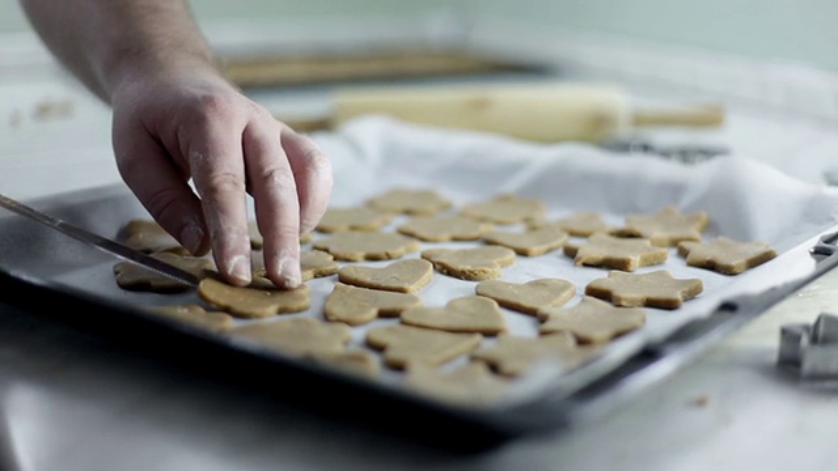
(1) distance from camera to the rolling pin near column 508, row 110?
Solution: 134.2 cm
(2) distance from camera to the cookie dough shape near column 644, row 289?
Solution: 90.7 cm
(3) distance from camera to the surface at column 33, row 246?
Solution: 95.4 cm
